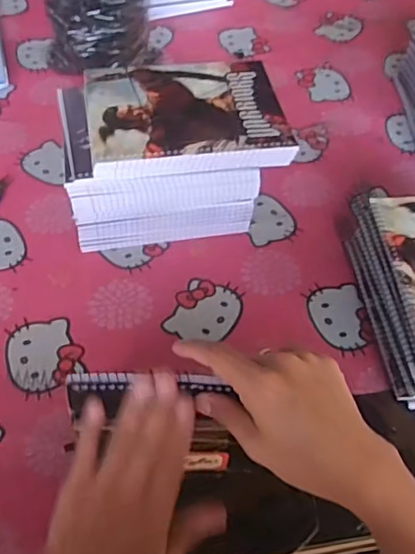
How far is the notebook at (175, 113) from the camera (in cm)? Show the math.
Endpoints: (86, 126), (283, 112)
True span: about 20.2 cm
Span in pixels = sqrt((283 - 86)^2 + (126 - 112)^2) = 197 px
Focal length: about 570 px
Depth = focal length * true span / span in pixels = 570 * 20.2 / 197 = 58.4 cm
